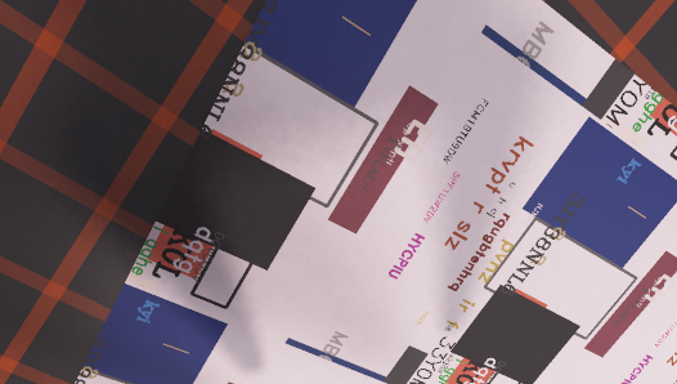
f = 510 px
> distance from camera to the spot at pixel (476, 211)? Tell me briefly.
Depth: 137 mm.
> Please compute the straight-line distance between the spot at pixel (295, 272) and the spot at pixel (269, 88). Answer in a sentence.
That's roughly 48 mm.
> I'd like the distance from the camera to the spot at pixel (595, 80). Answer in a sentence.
It's about 130 mm away.
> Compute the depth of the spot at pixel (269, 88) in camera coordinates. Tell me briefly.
Estimated at 120 mm.
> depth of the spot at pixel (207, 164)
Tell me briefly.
Close to 124 mm.
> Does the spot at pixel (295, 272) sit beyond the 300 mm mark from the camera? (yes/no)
No
